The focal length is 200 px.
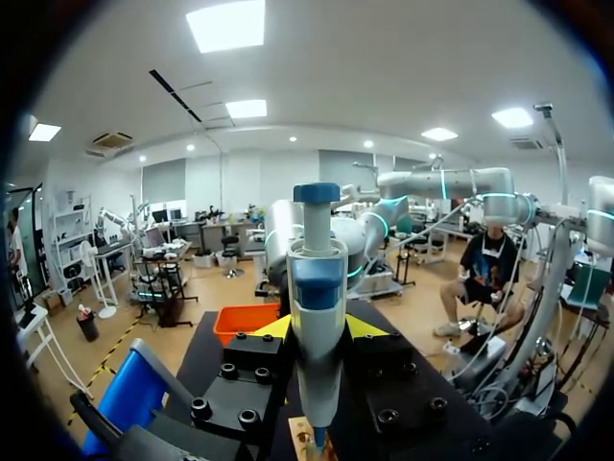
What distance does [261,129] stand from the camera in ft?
10.899

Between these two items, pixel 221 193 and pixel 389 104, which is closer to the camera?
pixel 389 104

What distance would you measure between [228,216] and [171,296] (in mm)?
2611

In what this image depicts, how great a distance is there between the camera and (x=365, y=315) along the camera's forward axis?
72.4 cm

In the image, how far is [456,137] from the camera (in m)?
3.330

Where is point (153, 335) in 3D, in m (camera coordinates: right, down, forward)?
(-1.622, 0.946, 1.364)

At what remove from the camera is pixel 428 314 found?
6.197ft

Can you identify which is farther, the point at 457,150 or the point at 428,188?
the point at 457,150

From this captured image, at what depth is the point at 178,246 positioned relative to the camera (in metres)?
1.793

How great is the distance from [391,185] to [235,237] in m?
3.109

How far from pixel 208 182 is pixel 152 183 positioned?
1.934 m

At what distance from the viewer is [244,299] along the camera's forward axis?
7.702 feet

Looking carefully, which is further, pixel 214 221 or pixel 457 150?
pixel 457 150

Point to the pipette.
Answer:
(316, 288)

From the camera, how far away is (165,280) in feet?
6.836

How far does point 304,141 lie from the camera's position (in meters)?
4.458

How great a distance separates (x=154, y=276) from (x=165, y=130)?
2575 millimetres

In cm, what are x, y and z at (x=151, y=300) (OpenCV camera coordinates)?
(-205.8, 74.5, 183.4)
